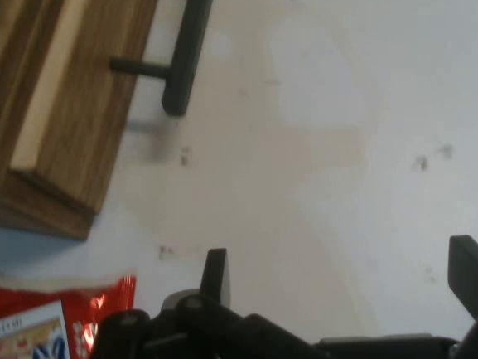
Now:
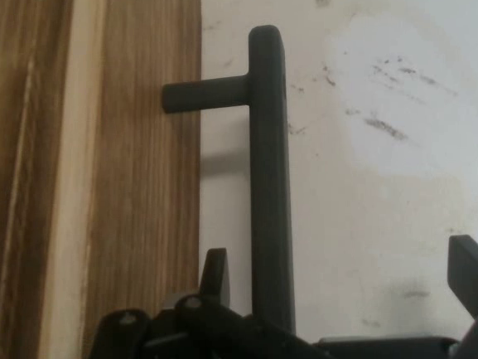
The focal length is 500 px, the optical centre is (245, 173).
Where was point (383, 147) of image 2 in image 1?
[277, 0]
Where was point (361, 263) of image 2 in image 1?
[245, 60]
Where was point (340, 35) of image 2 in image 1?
out of view
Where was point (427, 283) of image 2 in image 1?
[278, 77]
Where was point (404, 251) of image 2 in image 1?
[271, 58]
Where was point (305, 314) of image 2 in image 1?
[203, 81]
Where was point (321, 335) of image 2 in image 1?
[210, 93]
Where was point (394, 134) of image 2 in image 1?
out of view
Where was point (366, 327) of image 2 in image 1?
[237, 93]
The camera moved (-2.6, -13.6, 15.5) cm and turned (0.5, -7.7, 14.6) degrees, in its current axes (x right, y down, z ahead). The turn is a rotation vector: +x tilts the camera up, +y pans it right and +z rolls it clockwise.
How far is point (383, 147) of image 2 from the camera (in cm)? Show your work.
Match in image 1: (277, 0)
Lens distortion: small
Corrected for the turn = (277, 0) rotated by (-0.5, 7.7, -14.6) degrees = (300, -8)
Parallax in y = -8 - 147 = -155 px
Pixels from centre = -8 - 173 = -181 px
Depth = (focal length * move down - pixels from centre * move ahead) / parallax = (500 * (-13.6) - (-181) * 15.5) / (-155) = (-6800 - (-2805.5)) / (-155) = -3994.5 / (-155) = 25.8 cm
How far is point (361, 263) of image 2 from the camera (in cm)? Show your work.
Match in image 1: (245, 60)
Lens distortion: small
Corrected for the turn = (245, 60) rotated by (-0.5, 7.7, -14.6) degrees = (284, 59)
Parallax in y = 59 - 263 = -204 px
Pixels from centre = 59 - 173 = -114 px
Depth = (focal length * move down - pixels from centre * move ahead) / parallax = (500 * (-13.6) - (-114) * 15.5) / (-204) = (-6800 - (-1767)) / (-204) = -5033 / (-204) = 24.7 cm
